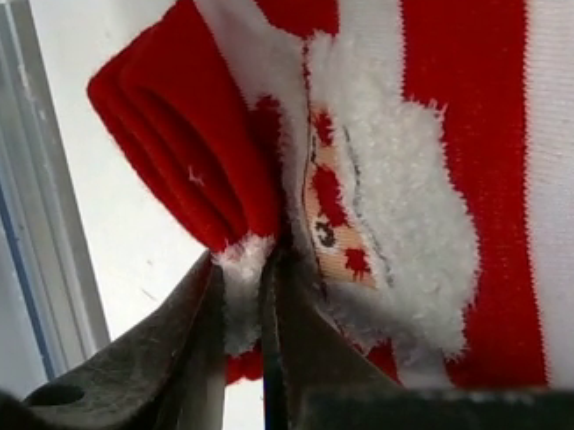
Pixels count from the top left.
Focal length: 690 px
Operator: What is the distance between the camera and the striped sock @ (573,114)?
Robot: Roughly 8.7 centimetres.
Operator: What is the distance between the camera and the spot at (200,207)?
Robot: Roughly 12.9 centimetres.
Operator: What is the distance between the camera and the spot at (550,60)?
Robot: Roughly 8.7 centimetres.
Operator: What is the distance between the camera and the spot at (446,299)?
Robot: Roughly 11.1 centimetres.
Operator: What is the distance between the camera and the spot at (39,130)?
Robot: Roughly 26.0 centimetres.
